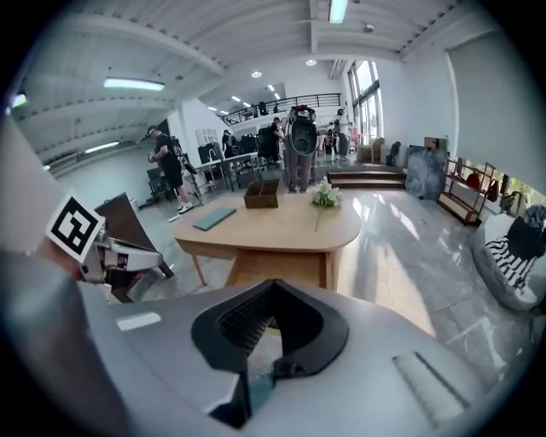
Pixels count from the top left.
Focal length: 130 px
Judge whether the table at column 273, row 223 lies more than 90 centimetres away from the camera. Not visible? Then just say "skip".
nope
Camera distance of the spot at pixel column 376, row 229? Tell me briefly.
I'd say 101.0 centimetres.
